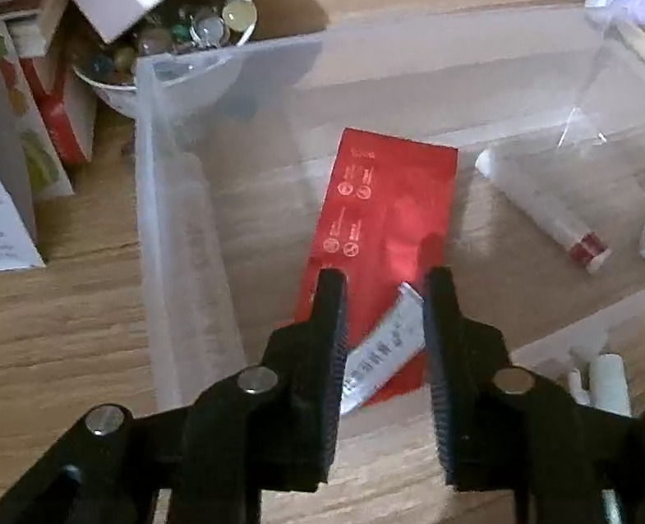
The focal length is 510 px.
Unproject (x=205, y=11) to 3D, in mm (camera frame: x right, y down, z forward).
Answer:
(-66, -130, 241)

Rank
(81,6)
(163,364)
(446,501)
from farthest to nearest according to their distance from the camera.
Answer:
(81,6) > (446,501) > (163,364)

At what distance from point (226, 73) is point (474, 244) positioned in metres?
0.138

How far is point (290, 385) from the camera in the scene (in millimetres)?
83

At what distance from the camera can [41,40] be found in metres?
0.187

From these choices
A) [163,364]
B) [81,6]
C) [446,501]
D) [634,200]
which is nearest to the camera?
[163,364]

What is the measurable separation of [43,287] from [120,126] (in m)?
0.109

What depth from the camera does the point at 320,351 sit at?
91 millimetres

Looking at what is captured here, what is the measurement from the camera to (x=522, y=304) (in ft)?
0.707

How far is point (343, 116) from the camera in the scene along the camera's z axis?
244mm

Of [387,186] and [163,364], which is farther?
[387,186]

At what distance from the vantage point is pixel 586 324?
0.423 feet

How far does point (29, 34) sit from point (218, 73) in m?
0.092

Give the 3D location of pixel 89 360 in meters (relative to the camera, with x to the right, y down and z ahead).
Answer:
(-0.103, 0.047, 0.206)

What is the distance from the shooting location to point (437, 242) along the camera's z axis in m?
0.209

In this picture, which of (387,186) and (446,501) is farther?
(387,186)

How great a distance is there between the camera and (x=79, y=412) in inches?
7.60

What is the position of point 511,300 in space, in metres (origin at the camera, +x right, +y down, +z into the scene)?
(0.084, 0.019, 0.217)

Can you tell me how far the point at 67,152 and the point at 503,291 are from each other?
0.227m

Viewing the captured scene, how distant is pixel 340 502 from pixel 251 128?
0.557 feet

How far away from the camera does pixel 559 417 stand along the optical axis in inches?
2.51

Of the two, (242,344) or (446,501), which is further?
(242,344)

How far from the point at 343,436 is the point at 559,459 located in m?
0.069
